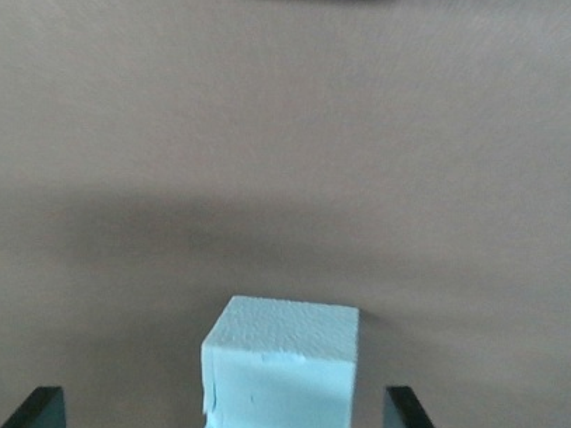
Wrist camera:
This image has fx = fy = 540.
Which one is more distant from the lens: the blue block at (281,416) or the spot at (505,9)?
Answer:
The spot at (505,9) is the farther one.
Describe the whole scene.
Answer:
A light blue block with a slightly rough top sits on a plain grey-brown surface. The dark tips of a gripper show at the bottom edge, one on each side of the block. Soft shadows fall across the surface.
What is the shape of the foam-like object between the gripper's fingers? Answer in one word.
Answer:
Cube
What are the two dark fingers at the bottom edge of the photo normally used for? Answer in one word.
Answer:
Gripping
